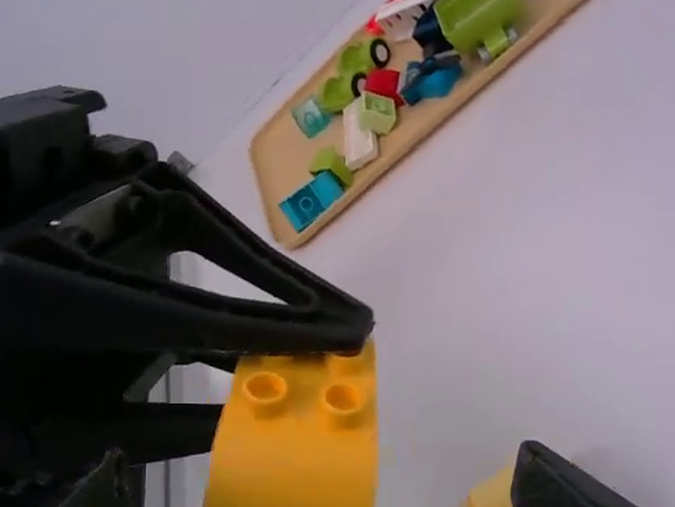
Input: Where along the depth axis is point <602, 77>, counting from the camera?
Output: 37.7 centimeters
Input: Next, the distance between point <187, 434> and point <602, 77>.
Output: 37.7 centimeters
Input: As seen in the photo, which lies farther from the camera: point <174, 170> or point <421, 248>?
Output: Point <421, 248>
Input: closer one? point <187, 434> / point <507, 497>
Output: Point <187, 434>
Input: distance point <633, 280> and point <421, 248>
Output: 15.2 centimeters
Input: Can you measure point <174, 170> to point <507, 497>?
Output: 19.1 centimeters
